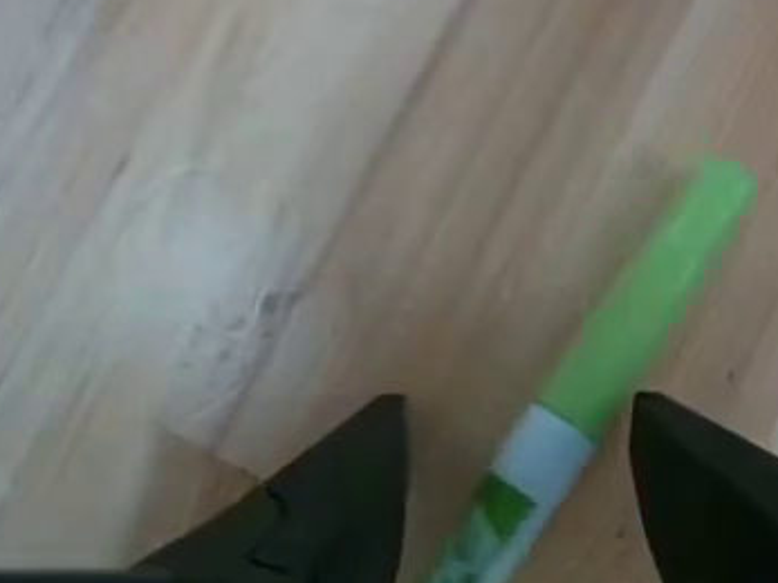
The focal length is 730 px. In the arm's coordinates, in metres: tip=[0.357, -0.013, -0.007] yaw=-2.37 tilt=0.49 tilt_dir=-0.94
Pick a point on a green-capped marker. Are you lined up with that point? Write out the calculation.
Green-capped marker: at (619, 350)
Where the gripper would land: (525, 430)
Gap right in the image ≈ 0.014 m
Gap up in the image ≈ 0.012 m
Image right, in the arm's axes = (cos(yaw), sin(yaw)) = (cos(-2.37), sin(-2.37)) = (-0.717, -0.697)
Image up, in the arm's axes = (-sin(yaw), cos(yaw)) = (0.697, -0.717)
Move = gap right × image right + gap up × image up = 0.014 × (-0.717, -0.697) + 0.012 × (0.697, -0.717) = (-0.002, -0.018) m
Target = tip + move = (0.357, -0.013) + (-0.002, -0.018) = (0.355, -0.031) m
Distance to move = √((-0.002)² + (-0.018)²) = 0.018 m
Lined up (within 0.02 m)? 0.018 < 0.02, so yes
